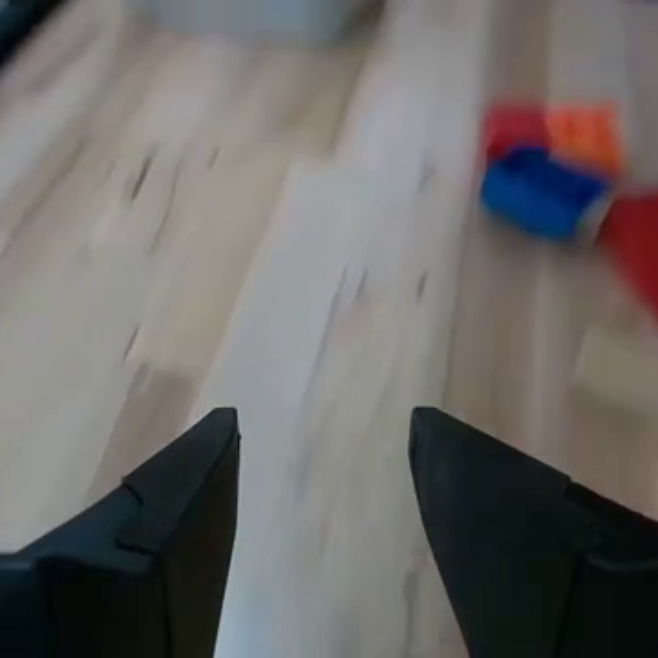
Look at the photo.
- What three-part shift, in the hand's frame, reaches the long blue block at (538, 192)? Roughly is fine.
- Right: 112 millimeters / up: 24 millimeters / forward: 179 millimeters.
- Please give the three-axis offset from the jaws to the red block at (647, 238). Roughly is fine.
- Right: 154 millimeters / up: 7 millimeters / forward: 158 millimeters.
